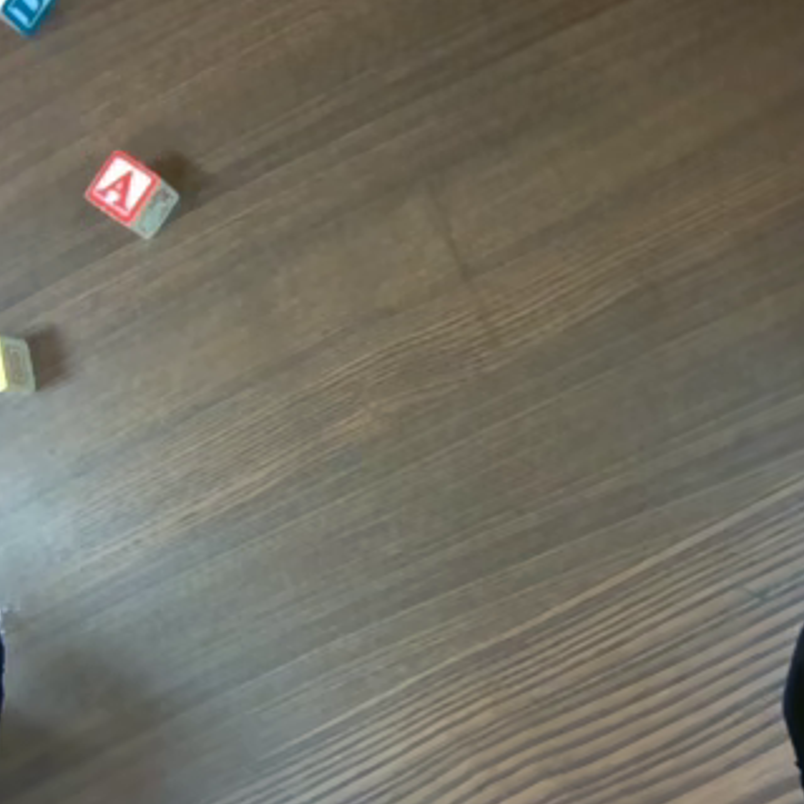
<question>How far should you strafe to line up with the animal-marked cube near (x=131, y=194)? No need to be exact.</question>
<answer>For the animal-marked cube near (x=131, y=194): 136mm to the left.</answer>
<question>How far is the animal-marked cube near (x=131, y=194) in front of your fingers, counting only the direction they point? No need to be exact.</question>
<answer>339mm forward.</answer>
